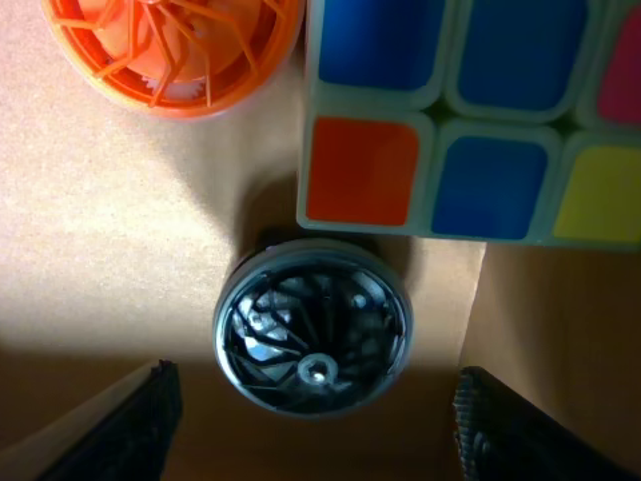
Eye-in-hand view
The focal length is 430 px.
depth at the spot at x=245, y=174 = 11.9 cm.
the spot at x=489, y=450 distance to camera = 8.1 cm.
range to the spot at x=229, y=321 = 11.0 cm.
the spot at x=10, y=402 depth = 14.7 cm.
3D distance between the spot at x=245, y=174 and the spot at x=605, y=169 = 8.3 cm.
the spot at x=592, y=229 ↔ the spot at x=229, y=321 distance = 8.3 cm.
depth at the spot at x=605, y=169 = 7.6 cm.
